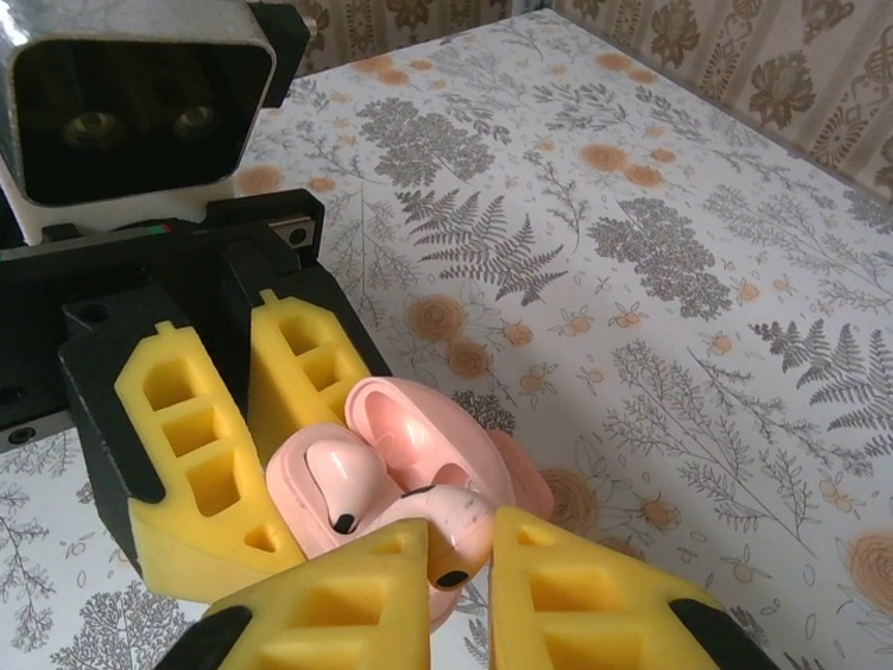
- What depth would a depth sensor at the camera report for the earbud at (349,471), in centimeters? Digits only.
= 11
